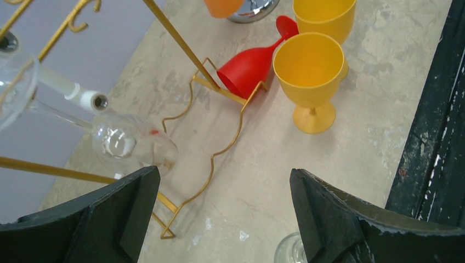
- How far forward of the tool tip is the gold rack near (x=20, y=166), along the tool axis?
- 5.2 cm.
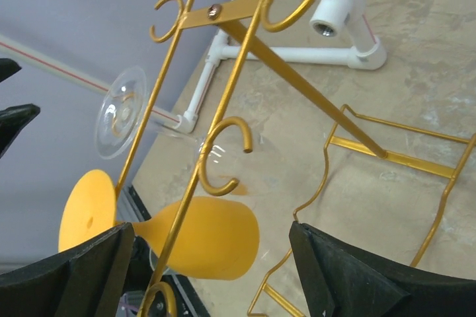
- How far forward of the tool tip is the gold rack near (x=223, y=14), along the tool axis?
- 8.0 cm.
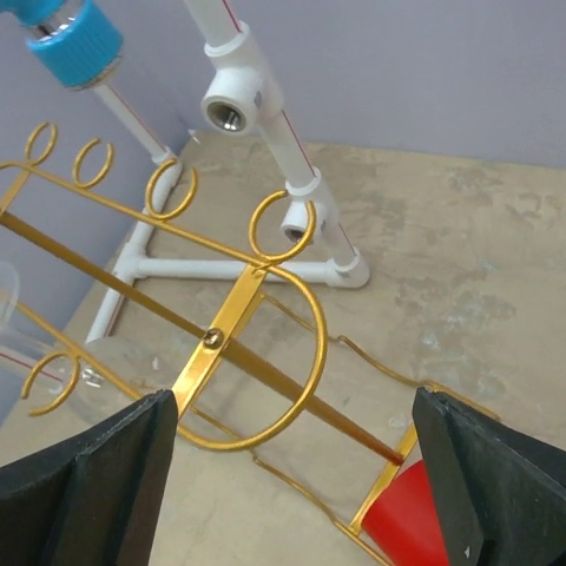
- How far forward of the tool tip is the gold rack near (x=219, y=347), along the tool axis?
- 4.9 cm.
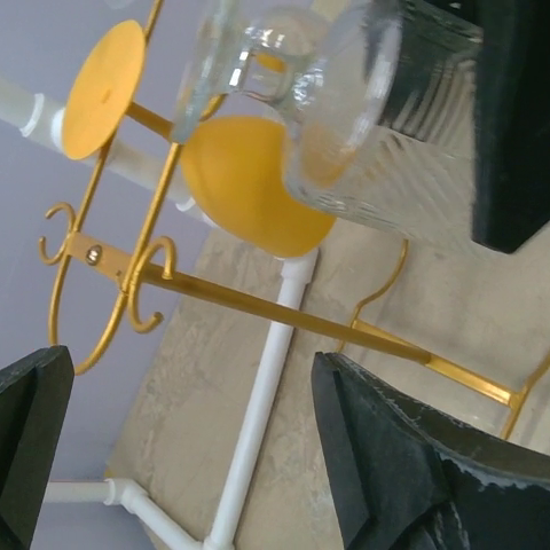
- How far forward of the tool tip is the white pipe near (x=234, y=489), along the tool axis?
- 10.2 cm.
